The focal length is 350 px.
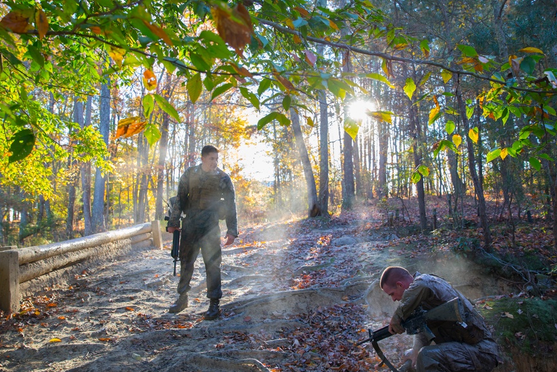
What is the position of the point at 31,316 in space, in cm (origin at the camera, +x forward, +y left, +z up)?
(487, 335, -177)

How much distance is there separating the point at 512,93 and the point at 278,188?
32472 mm

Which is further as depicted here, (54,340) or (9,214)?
(9,214)

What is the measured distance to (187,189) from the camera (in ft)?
17.2

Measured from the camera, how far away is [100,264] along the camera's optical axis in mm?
7640

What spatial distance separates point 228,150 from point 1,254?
22383 mm

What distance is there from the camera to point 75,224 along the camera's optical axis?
2538cm

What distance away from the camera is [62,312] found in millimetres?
5145

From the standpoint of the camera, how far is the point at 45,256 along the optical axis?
18.8 feet

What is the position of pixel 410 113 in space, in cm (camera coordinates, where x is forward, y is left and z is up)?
(902, -340, 186)

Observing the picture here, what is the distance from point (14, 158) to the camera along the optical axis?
182 centimetres

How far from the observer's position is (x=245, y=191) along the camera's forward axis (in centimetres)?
3392

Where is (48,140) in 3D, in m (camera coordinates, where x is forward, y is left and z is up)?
(4.57, 2.96, 0.59)

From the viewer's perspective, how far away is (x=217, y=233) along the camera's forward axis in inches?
203

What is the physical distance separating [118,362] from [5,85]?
3880mm

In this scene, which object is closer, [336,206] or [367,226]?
[367,226]

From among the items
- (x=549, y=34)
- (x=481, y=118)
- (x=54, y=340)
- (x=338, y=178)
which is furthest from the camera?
(x=338, y=178)

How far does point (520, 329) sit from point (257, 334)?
11.1 feet

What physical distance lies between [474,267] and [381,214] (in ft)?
24.3

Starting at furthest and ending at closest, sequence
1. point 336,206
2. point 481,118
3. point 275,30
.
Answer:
point 336,206 > point 481,118 > point 275,30

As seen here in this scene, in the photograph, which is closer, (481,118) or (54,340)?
(54,340)

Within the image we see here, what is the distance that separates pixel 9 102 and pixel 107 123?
12.5 m

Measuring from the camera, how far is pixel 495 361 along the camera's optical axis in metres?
3.42
